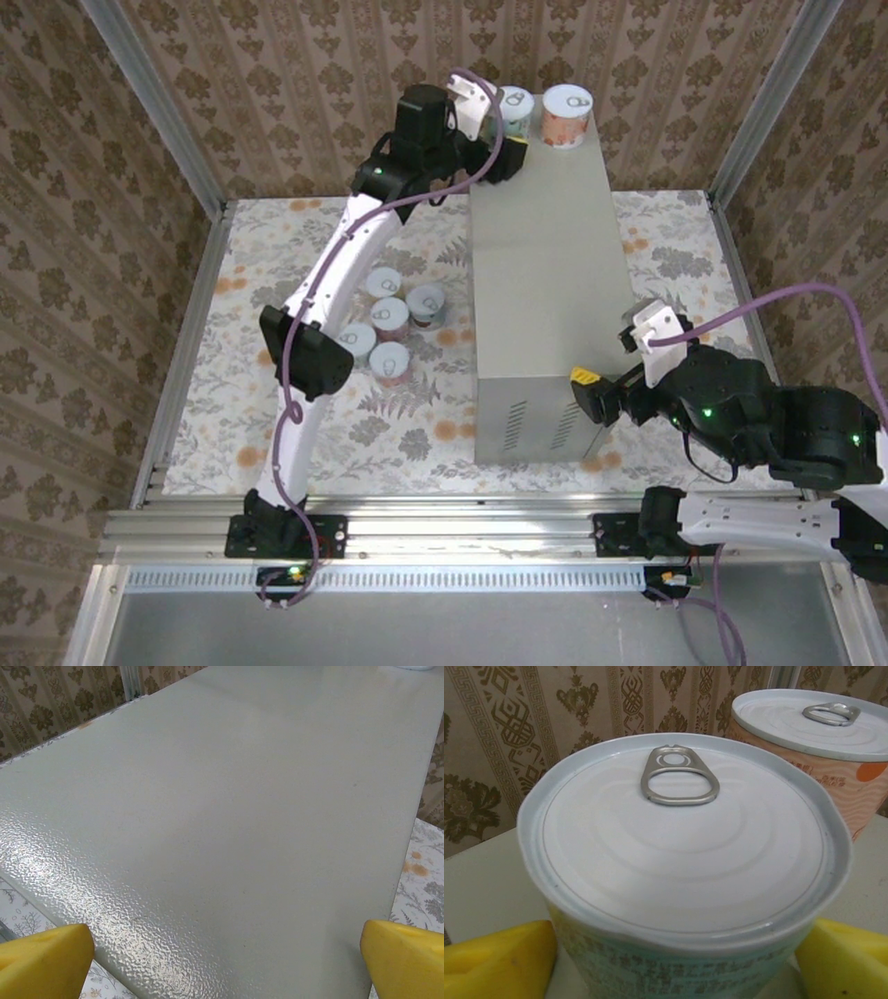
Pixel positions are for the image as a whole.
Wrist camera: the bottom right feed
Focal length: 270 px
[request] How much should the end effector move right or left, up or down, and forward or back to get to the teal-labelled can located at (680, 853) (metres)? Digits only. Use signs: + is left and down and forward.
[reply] (-0.001, -0.045, -0.023)
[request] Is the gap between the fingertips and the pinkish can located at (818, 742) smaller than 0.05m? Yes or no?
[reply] No
